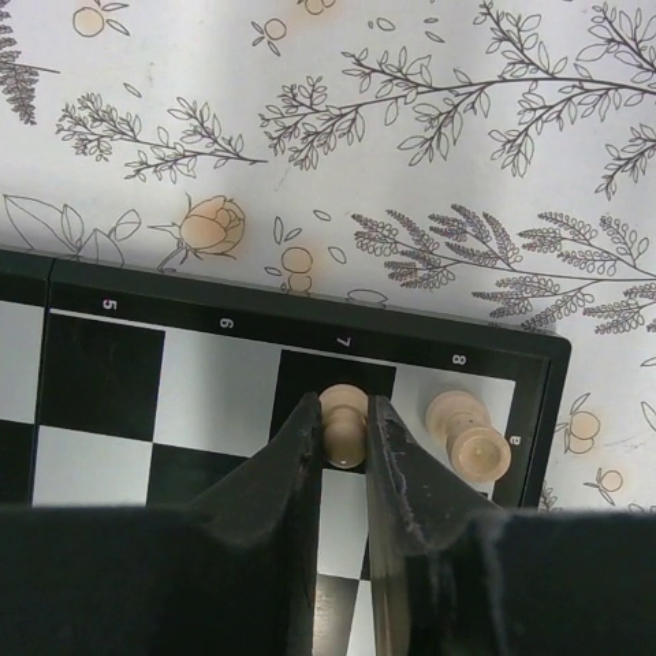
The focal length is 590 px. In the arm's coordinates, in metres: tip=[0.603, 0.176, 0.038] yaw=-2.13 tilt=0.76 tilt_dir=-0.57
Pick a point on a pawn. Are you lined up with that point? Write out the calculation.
Pawn: at (458, 427)
Where the gripper would land if lowered straight down: (346, 407)
Offset right in the image ≈ 0.026 m
Offset up in the image ≈ -0.002 m
Image right, in the arm's axes = (cos(yaw), sin(yaw)) = (cos(-2.13), sin(-2.13)) = (-0.531, -0.848)
Image up, in the arm's axes = (-sin(yaw), cos(yaw)) = (0.848, -0.531)
Move = offset right × image right + offset up × image up = 0.026 × (-0.531, -0.848) + (-0.002) × (0.848, -0.531) = (-0.016, -0.021) m
Target = tip + move = (0.603, 0.176) + (-0.016, -0.021) = (0.587, 0.155) m
Distance to move = √((-0.016)² + (-0.021)²) = 0.026 m
Lined up (within 0.02 m)? 0.026 ≥ 0.02, so no
